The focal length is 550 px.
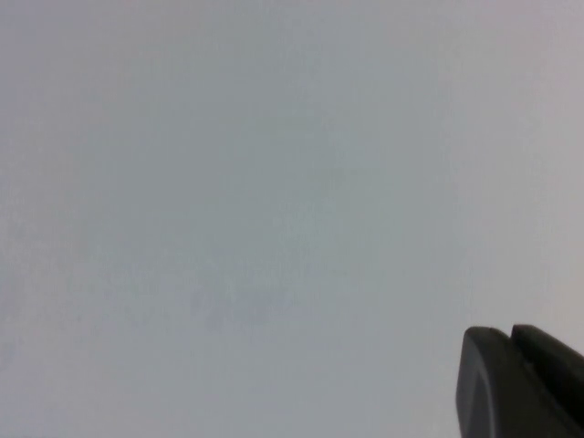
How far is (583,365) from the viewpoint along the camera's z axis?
94 mm

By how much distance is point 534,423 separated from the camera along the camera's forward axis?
77 millimetres

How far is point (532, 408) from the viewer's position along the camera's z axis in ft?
0.264

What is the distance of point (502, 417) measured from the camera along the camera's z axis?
0.079 m

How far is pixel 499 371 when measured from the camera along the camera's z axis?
0.091 m

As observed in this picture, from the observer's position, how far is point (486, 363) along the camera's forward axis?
9.5 cm

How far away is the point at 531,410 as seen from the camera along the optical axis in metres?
0.080

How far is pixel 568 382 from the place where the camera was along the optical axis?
8.9cm
